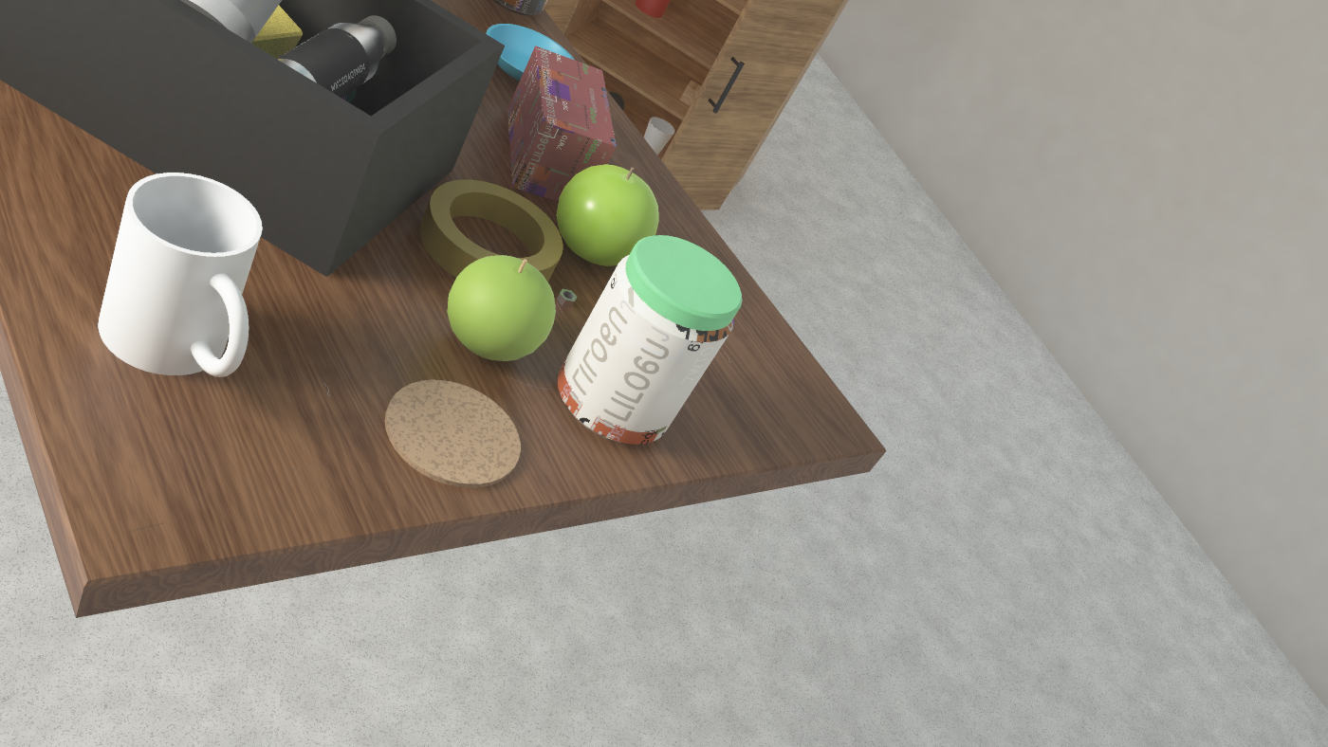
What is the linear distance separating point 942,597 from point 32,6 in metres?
1.883

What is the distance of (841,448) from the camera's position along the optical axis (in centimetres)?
95.3

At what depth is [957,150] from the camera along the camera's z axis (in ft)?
11.649

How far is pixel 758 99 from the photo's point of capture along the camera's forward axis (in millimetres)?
2733

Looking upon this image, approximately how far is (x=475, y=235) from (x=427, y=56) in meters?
0.141

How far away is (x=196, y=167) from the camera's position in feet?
2.656

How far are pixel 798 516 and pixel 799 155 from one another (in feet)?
4.809

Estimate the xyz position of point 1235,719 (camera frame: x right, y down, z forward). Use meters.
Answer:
(1.141, 0.692, 2.420)

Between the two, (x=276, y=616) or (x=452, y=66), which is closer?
(x=452, y=66)

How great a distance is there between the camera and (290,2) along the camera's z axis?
0.938m

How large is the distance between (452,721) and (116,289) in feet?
3.533

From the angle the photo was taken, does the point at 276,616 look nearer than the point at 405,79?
No

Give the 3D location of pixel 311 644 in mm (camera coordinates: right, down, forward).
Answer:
(-468, 359, 1609)

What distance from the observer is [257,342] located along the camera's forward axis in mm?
752

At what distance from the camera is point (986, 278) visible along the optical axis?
3399 millimetres

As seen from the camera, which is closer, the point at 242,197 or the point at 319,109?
the point at 242,197

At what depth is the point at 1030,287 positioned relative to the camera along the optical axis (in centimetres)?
330.5
